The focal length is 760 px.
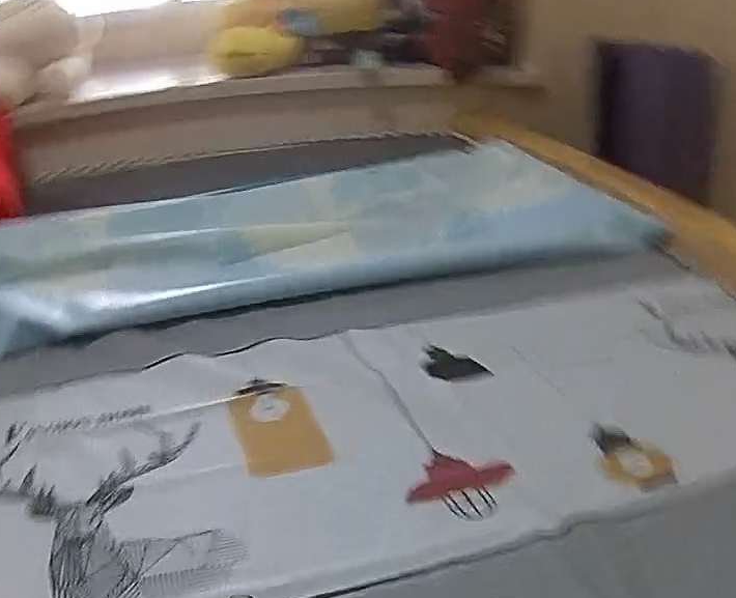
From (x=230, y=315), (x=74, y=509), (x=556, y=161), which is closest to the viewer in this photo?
(x=74, y=509)

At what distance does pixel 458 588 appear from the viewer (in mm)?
421

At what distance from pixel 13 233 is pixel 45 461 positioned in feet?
1.34

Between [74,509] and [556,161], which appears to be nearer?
[74,509]

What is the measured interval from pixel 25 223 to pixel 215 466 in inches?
19.69

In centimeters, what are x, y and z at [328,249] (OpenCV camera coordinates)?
(-4.6, -5.8, 89.7)

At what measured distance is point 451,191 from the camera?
41.60 inches

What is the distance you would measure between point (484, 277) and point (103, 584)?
1.838ft

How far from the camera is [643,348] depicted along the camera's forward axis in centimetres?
70.2

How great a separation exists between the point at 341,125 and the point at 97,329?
0.84 meters

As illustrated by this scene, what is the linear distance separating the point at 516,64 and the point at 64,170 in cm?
90.3

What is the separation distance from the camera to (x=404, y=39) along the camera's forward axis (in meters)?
1.55

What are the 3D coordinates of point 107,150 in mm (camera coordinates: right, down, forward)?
(-467, -281, 1346)

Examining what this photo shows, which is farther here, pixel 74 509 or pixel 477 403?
pixel 477 403

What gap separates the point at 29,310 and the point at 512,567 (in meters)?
0.54

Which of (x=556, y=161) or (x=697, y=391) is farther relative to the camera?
(x=556, y=161)

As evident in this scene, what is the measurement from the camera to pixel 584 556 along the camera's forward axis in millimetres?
444

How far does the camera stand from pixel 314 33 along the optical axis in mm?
1489

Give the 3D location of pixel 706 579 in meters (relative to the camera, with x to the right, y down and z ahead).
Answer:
(0.206, 0.163, 0.416)

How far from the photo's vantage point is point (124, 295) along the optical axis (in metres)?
0.78

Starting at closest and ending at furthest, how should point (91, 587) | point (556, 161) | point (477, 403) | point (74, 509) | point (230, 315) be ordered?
point (91, 587)
point (74, 509)
point (477, 403)
point (230, 315)
point (556, 161)

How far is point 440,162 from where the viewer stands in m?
1.11

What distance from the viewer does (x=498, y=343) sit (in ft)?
2.33
